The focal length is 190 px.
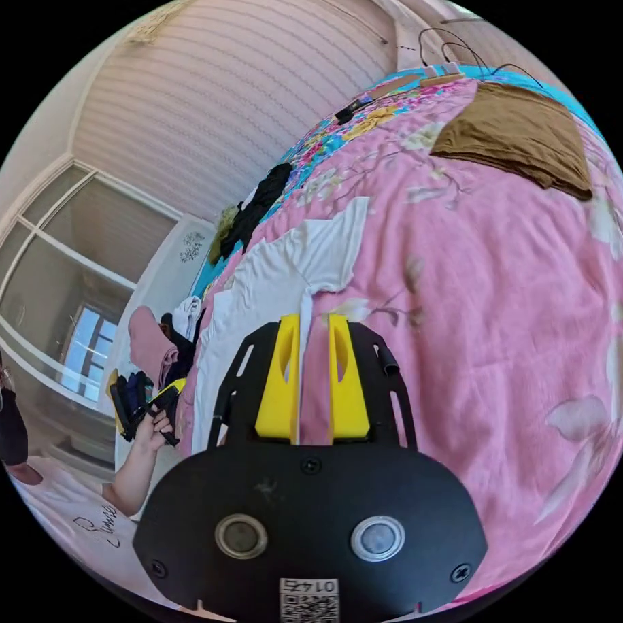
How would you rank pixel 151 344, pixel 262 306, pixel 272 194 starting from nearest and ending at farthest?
pixel 262 306, pixel 151 344, pixel 272 194

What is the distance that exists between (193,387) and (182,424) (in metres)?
0.165

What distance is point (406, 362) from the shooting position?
0.134 meters

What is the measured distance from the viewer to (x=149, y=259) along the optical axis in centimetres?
124.8

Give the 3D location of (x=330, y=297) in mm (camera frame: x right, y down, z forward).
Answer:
(23, -16, 221)

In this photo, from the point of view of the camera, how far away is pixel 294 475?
0.040m

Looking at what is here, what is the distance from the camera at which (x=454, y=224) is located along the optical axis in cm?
14.0

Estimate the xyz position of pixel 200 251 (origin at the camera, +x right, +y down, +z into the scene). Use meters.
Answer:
(-1.005, -0.550, 1.521)

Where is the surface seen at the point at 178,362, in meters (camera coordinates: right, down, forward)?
(-0.521, 0.199, 0.626)

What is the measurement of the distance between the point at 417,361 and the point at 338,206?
0.912ft

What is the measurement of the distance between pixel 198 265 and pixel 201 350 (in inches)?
47.81

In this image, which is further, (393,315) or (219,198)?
(219,198)

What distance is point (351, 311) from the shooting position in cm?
18.9

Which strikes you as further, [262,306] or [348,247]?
[262,306]

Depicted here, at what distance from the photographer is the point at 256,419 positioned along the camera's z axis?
0.198 feet

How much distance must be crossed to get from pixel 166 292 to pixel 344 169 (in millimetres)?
1500

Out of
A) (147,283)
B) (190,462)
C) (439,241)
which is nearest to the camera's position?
(190,462)

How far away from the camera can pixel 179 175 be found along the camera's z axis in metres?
1.242

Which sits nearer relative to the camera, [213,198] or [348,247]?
[348,247]

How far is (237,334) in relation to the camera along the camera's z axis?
42.3cm

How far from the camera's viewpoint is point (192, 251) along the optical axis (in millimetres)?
1476

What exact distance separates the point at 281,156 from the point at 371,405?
177.6 cm

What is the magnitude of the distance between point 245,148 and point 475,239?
1.776 metres
